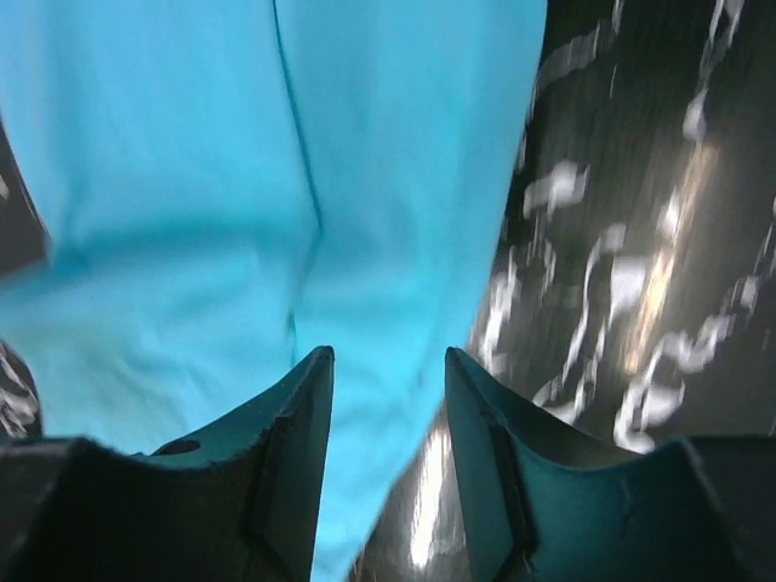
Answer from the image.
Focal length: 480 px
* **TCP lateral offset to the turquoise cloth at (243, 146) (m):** 0.053 left
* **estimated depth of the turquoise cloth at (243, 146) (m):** 0.175
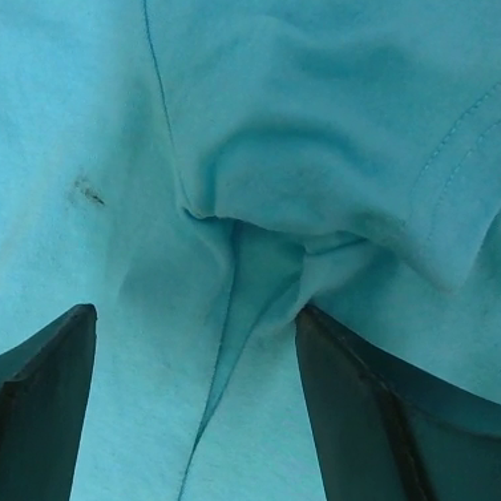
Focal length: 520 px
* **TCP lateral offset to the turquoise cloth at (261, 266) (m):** 0.019 right
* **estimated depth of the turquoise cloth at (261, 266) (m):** 0.147
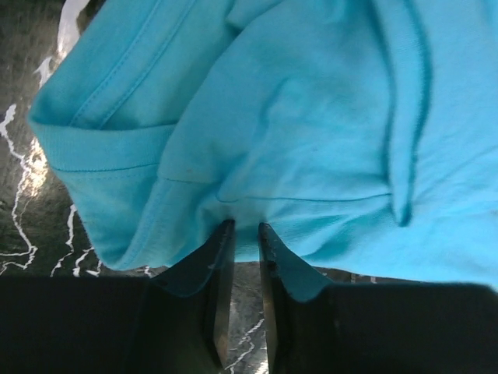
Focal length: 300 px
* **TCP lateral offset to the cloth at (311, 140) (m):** 0.029 right
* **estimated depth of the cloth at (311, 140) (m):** 0.133
